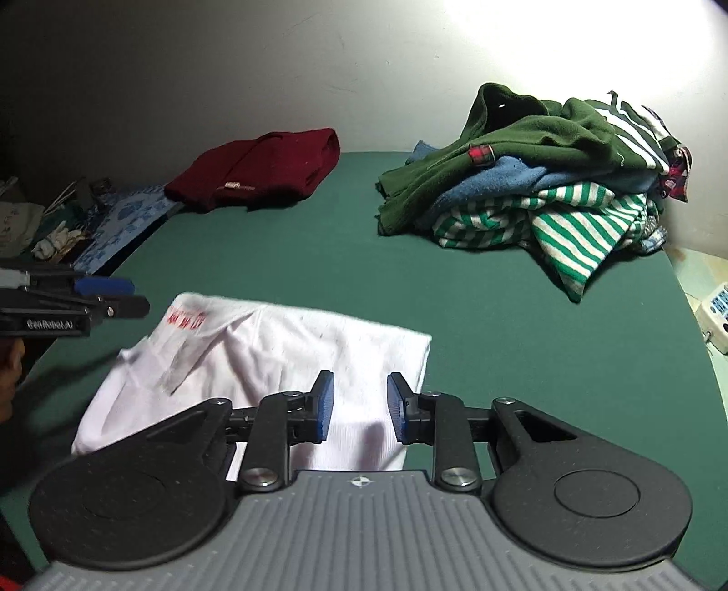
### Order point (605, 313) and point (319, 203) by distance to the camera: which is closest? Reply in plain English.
Closer: point (605, 313)

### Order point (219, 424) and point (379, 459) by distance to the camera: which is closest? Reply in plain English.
Closer: point (219, 424)

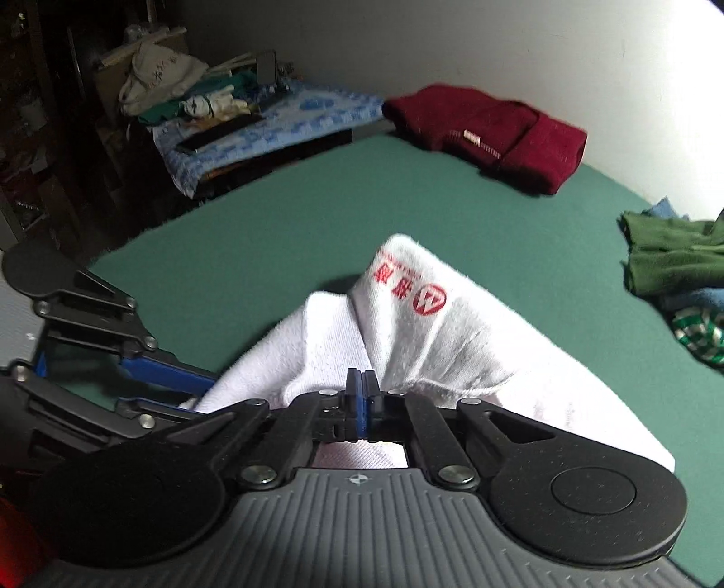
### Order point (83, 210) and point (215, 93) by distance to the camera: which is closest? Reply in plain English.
Closer: point (215, 93)

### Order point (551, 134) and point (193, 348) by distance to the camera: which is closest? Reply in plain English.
Closer: point (193, 348)

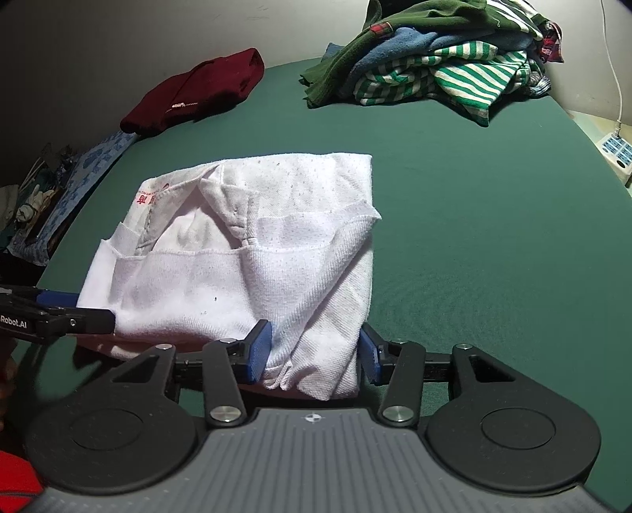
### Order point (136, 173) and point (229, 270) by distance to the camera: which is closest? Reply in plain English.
Closer: point (229, 270)

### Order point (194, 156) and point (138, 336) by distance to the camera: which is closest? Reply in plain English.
Closer: point (138, 336)

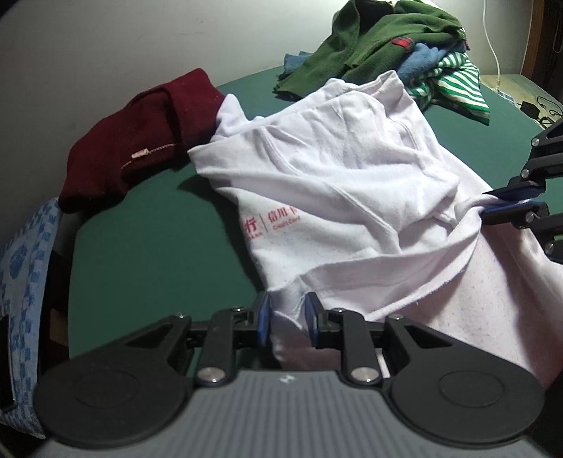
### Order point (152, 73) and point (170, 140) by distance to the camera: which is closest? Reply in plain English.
Closer: point (170, 140)

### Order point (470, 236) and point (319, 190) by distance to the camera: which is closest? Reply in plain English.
Closer: point (470, 236)

